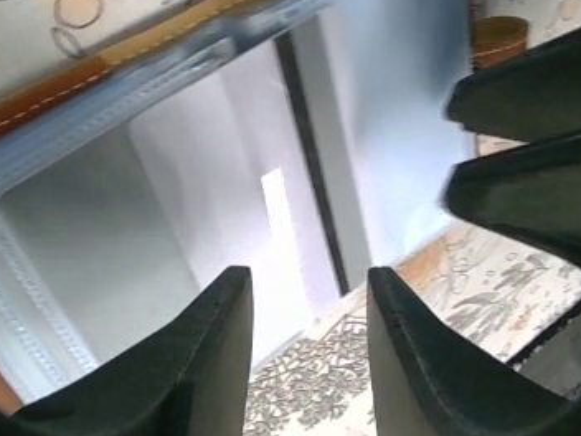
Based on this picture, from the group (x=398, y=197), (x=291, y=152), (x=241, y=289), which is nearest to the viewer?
(x=241, y=289)

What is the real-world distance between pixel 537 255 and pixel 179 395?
0.811ft

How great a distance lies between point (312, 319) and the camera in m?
0.22

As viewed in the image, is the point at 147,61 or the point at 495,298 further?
the point at 495,298

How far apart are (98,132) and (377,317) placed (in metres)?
0.07

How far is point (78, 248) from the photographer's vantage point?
0.15 metres

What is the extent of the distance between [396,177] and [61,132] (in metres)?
0.10

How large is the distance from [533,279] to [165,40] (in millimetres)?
219

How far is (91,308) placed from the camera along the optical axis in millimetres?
160

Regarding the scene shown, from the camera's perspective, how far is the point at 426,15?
183 mm

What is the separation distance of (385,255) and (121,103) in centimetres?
10.9

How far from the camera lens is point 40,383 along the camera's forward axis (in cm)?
16.0

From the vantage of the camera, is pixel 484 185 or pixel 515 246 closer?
pixel 484 185

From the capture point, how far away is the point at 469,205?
0.520 ft

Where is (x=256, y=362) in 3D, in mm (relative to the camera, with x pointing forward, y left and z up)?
(211, 10, -42)

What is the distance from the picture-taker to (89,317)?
0.16 meters

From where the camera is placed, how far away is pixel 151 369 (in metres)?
0.09

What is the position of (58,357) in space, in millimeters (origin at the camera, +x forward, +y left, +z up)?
(159, 51, -30)

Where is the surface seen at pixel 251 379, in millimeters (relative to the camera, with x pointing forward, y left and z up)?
(217, 11, -48)

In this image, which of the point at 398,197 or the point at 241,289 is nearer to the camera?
the point at 241,289

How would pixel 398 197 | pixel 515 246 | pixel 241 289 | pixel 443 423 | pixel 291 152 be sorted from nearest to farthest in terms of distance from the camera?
pixel 443 423 → pixel 241 289 → pixel 291 152 → pixel 398 197 → pixel 515 246

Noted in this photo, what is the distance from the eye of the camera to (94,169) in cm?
14.5

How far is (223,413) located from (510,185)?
3.13 inches
